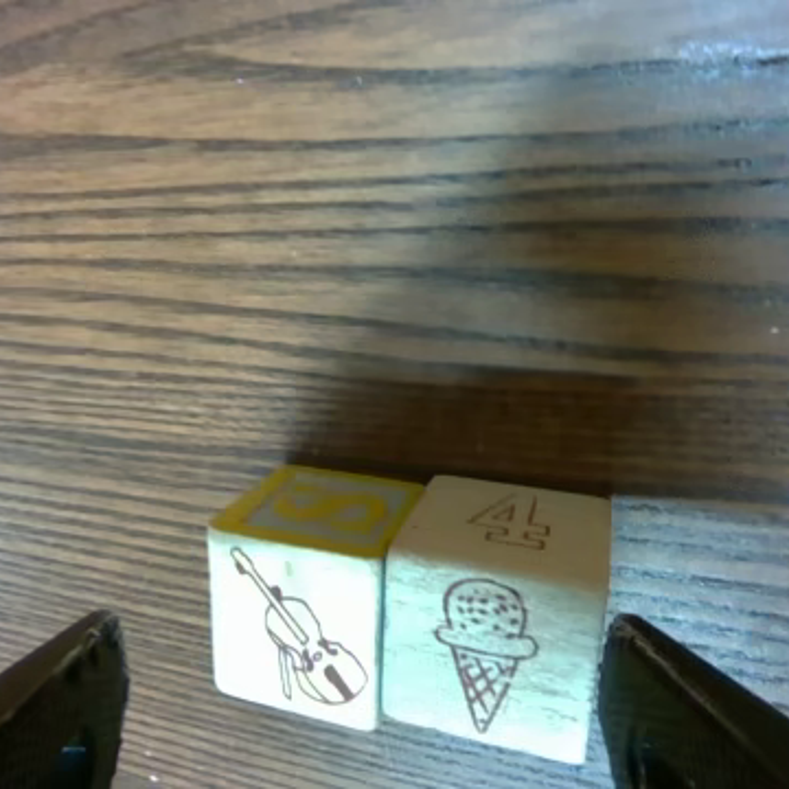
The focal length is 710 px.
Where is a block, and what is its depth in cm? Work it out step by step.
Pixel: (500, 551)
Edge pixels: (477, 739), (510, 485)
Apparent size = sqrt((510 - 477)^2 + (739 - 485)^2) = 256 px
True size: about 3.9 cm
Depth = focal length * true size / apparent size = 710 * 3.9 / 256 = 10.8 cm
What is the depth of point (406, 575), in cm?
10.1
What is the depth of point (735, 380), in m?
0.107
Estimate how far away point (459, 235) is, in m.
0.116
